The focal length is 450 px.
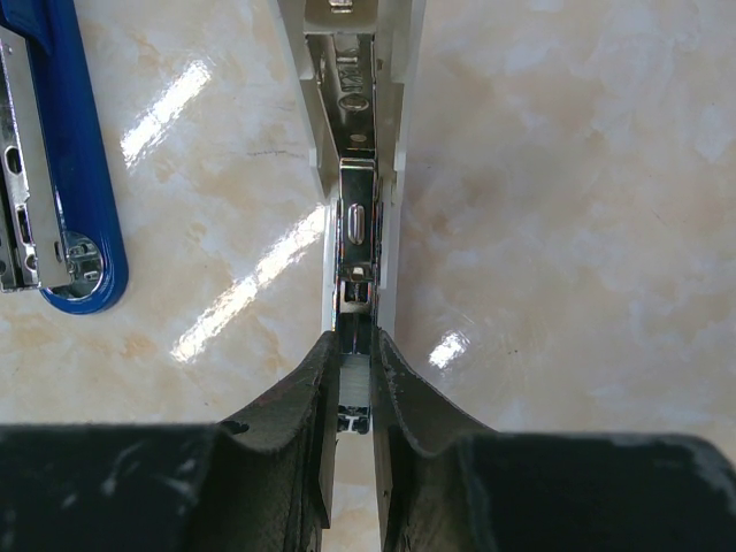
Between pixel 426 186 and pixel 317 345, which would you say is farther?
pixel 426 186

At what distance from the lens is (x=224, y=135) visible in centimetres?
18.4

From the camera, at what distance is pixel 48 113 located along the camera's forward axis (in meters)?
0.176

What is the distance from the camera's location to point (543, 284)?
0.186 m

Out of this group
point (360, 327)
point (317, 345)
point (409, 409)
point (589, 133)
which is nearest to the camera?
point (409, 409)

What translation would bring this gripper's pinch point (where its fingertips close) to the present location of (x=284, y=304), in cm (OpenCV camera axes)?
(-3.1, -1.0, 4.2)

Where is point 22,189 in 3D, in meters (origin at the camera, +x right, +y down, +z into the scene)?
(-0.124, -0.033, 0.160)

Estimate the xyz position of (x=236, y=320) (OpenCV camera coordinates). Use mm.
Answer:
(-56, 17, 193)

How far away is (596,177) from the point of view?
180 millimetres

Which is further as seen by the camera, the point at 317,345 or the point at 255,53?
the point at 255,53

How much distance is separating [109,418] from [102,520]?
0.662 feet

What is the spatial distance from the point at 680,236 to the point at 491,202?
7.8cm

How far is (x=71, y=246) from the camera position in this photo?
0.181m

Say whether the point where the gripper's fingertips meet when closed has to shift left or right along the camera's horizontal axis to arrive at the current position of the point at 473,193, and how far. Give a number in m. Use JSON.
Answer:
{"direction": "right", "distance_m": 0.046}

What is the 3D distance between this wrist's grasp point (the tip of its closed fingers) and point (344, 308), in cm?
1.4

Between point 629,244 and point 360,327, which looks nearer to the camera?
point 360,327

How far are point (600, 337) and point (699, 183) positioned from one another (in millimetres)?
73

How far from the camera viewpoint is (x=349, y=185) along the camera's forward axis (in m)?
0.139

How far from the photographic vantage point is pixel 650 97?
176 mm

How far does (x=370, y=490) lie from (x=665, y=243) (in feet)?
0.532

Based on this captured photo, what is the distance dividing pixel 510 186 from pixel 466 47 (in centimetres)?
5.7

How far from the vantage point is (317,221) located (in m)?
0.186

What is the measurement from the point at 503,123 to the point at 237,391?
0.158m

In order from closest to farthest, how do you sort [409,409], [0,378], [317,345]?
[409,409] → [317,345] → [0,378]

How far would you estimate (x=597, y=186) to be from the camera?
18.0 centimetres

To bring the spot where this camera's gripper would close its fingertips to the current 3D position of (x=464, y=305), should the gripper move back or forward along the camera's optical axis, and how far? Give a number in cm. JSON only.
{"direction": "forward", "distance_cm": 3.9}

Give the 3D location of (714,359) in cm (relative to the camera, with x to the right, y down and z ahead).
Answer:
(14.5, 3.3, 18.6)
